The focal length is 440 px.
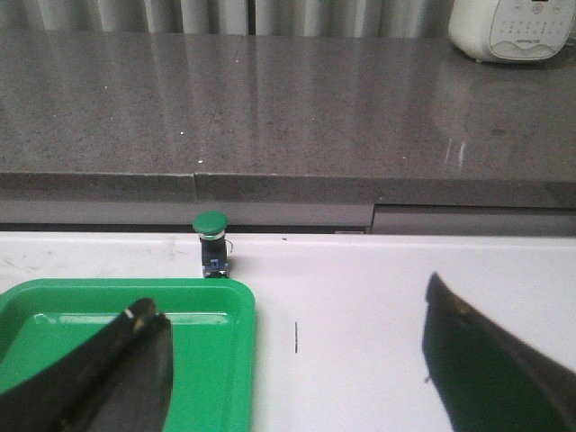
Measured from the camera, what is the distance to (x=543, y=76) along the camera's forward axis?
84.2 centimetres

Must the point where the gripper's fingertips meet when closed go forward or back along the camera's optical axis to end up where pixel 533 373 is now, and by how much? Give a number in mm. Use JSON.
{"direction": "back", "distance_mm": 42}

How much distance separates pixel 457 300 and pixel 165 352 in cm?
7.3

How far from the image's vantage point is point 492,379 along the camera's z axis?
3.17 inches

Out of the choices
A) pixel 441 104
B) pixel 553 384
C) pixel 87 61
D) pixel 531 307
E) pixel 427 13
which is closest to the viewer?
pixel 553 384

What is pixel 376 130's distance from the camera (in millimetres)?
644

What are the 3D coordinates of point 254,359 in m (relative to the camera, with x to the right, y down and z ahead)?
(-0.030, 0.150, 0.433)

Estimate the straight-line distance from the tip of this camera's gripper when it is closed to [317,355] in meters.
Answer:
0.34

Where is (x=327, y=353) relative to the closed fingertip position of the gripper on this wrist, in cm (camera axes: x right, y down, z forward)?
(3.8, 11.4, 32.3)

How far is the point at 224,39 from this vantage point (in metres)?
1.03

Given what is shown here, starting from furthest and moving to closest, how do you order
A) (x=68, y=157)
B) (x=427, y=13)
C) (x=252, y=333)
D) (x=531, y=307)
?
(x=427, y=13) → (x=68, y=157) → (x=531, y=307) → (x=252, y=333)

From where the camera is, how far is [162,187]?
54.6 centimetres

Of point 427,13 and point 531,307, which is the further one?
point 427,13

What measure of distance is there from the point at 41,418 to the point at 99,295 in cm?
43.8

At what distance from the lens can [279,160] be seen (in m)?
0.57

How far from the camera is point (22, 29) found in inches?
41.75

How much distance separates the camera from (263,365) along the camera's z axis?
428mm

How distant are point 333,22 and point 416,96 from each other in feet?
1.47

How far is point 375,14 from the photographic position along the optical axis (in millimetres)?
1092

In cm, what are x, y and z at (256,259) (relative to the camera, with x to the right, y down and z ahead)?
(-3.6, 6.7, 55.1)

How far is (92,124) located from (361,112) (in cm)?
40.3

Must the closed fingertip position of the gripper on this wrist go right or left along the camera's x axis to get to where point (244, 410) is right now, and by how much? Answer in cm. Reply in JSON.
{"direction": "left", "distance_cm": 3.6}

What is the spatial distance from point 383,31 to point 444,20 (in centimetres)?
14.7

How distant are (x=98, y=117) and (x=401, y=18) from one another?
0.79m

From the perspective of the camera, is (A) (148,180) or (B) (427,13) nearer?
(A) (148,180)

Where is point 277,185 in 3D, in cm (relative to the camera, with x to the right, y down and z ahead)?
(-0.9, -2.4, 54.4)

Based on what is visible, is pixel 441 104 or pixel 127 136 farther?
pixel 441 104
